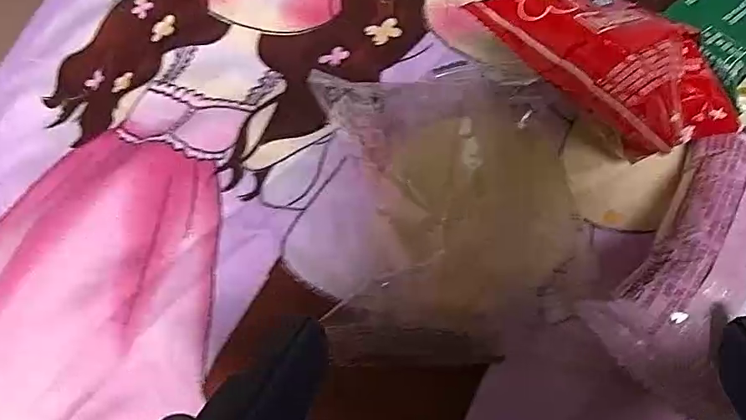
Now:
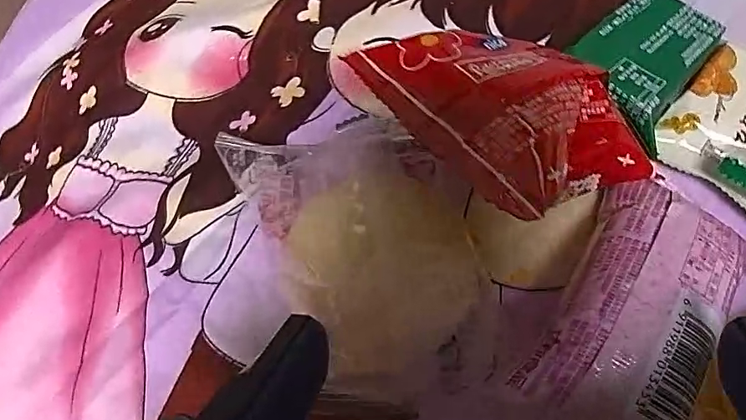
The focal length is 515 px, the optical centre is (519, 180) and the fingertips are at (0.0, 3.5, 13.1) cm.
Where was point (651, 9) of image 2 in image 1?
out of view
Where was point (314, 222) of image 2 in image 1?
[417, 154]
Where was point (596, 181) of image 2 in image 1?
[689, 133]
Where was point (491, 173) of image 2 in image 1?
[616, 113]
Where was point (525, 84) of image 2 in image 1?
[638, 36]
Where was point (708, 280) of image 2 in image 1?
out of view
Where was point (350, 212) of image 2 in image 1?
[457, 147]
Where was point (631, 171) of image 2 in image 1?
[721, 124]
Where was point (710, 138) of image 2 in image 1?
out of view
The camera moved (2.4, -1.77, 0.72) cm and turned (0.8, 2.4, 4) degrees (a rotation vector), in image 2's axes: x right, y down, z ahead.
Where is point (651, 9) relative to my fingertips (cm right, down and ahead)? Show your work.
Same point in image 1: out of view, so can't triangulate
Depth by eye ≈ 19.9 cm
Right of the camera ≈ 5.4 cm
Down from the camera ≈ -7.0 cm
From the fingertips = (right, down, depth) - fingertips = (5.4, -7.0, 19.9) - (0.0, 3.5, 13.1) = (5.4, -10.5, 6.8) cm
Between the fingers? no
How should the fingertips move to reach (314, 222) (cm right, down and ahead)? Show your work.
Same point in image 1: (417, 154)
Lens distortion: too large to triangulate
Depth by eye ≈ 12.9 cm
Right of the camera ≈ -5.5 cm
Down from the camera ≈ 1.1 cm
From the fingertips = (right, down, depth) - fingertips = (-5.5, 1.1, 12.9) - (0.0, 3.5, 13.1) = (-5.5, -2.4, -0.2) cm
Between the fingers? no
